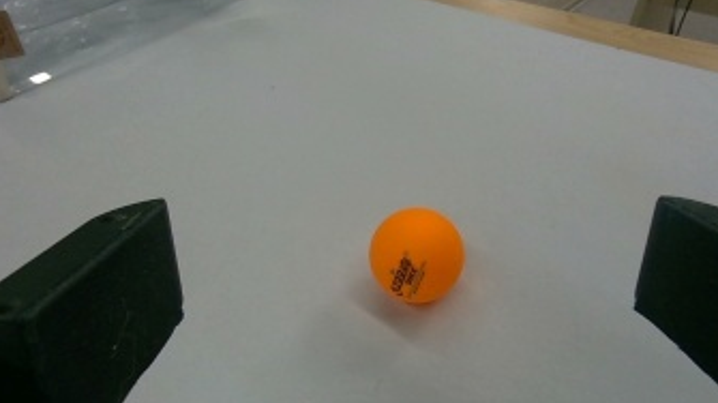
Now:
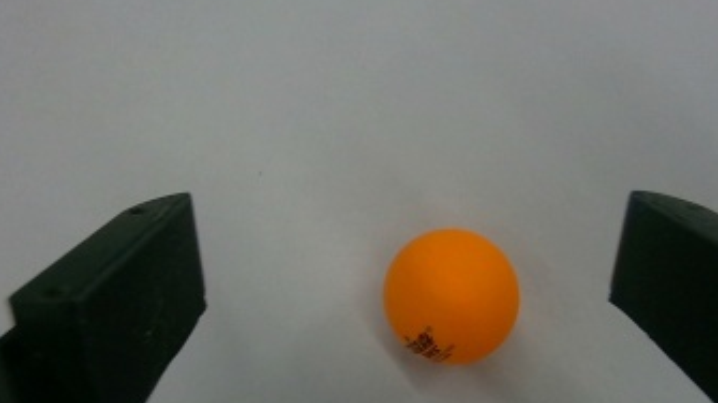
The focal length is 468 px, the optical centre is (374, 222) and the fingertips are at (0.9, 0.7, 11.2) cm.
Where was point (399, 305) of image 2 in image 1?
[382, 249]
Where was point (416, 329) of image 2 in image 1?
[397, 258]
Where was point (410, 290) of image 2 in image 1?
[388, 236]
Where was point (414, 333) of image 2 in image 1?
[396, 262]
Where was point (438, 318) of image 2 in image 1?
[411, 246]
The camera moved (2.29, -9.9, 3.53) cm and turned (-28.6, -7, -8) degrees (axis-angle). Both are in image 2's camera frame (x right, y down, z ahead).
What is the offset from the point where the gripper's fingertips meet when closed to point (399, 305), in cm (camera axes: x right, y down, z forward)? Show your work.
Same point in image 1: (382, 249)
Lens distortion: small
With the camera's turn undone = (382, 249) rotated by (28.6, 7, 8) degrees = (458, 6)
Disparity in y = 6 - 305 = -299 px
Pixels from centre = 6 - 222 = -216 px
Depth = (focal length · move down - pixels from centre · move ahead) / disparity = (468 · (-9.9) - (-216) · 3.53) / (-299) = (-4633.2 - (-762.48)) / (-299) = -3870.72 / (-299) = 12.9 cm
Right of the camera = (x - centre x) · depth / focal length = (399 - 374) · 12.9 / 468 = 0.7 cm
Down from the camera = (y - centre y) · depth / focal length = (305 - 222) · 12.9 / 468 = 2.3 cm
Offset = (right, down, depth) - fingertips = (0.7, 2.3, 12.9) - (0.9, 0.7, 11.2) = (-0.2, 1.6, 1.7) cm
Between the fingers? no
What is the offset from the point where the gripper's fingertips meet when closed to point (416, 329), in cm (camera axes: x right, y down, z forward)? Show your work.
Same point in image 1: (397, 258)
Lens distortion: small
With the camera's turn undone = (397, 258) rotated by (28.6, 7, 8) degrees = (473, 19)
Disparity in y = 19 - 329 = -310 px
Pixels from centre = 19 - 222 = -203 px
Depth = (focal length · move down - pixels from centre · move ahead) / disparity = (468 · (-9.9) - (-203) · 3.53) / (-310) = (-4633.2 - (-716.59)) / (-310) = -3916.61 / (-310) = 12.6 cm
Right of the camera = (x - centre x) · depth / focal length = (416 - 374) · 12.6 / 468 = 1.1 cm
Down from the camera = (y - centre y) · depth / focal length = (329 - 222) · 12.6 / 468 = 2.9 cm
Offset = (right, down, depth) - fingertips = (1.1, 2.9, 12.6) - (0.9, 0.7, 11.2) = (0.2, 2.2, 1.4) cm
Between the fingers? no
